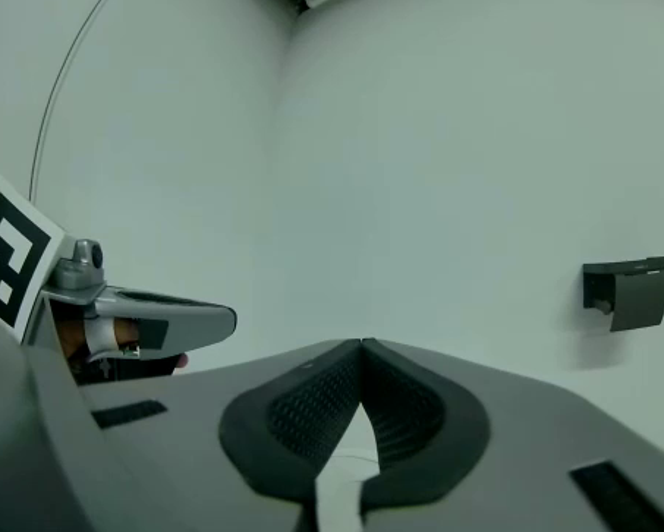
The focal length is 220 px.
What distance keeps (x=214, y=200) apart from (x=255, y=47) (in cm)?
82.6

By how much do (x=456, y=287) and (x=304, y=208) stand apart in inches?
21.17

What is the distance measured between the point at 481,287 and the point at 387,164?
40.2 cm

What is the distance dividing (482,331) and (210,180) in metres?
0.959

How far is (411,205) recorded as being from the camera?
0.518 metres

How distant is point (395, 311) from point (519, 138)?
0.528 m

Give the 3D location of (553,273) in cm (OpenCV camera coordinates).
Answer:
(45.1, 3.4, 32.8)

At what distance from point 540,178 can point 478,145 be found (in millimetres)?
165

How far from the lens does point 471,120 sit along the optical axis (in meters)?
0.410

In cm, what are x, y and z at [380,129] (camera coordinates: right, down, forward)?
(13.6, -40.4, 56.8)

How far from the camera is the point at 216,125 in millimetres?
723

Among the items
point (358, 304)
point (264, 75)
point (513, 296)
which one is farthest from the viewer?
point (264, 75)

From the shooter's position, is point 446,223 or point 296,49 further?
point 296,49

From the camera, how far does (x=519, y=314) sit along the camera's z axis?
1.224 feet

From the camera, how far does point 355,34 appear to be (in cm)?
63.3

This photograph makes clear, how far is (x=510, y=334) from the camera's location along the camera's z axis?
38.4 centimetres

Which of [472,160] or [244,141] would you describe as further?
[244,141]

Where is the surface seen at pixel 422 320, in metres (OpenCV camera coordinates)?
(0.214, 0.136, 0.505)

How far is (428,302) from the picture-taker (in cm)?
49.6

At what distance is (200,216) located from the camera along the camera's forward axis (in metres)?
0.725

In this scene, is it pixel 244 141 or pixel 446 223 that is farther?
pixel 244 141

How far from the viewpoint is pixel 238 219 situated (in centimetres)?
84.7

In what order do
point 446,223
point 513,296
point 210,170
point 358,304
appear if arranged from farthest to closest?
point 210,170, point 358,304, point 446,223, point 513,296
